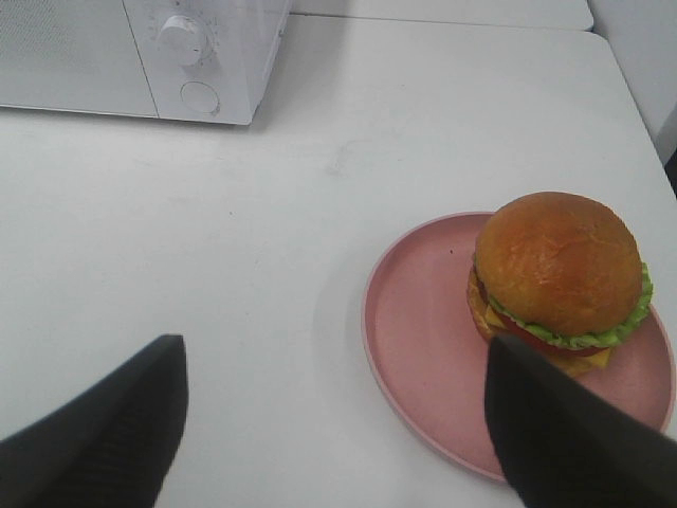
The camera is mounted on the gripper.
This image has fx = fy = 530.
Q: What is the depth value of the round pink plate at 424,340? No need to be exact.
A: 38 centimetres
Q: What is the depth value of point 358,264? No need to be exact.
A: 43 centimetres
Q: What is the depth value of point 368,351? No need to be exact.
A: 35 centimetres
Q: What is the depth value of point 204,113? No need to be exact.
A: 51 centimetres
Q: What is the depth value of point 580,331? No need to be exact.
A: 32 centimetres
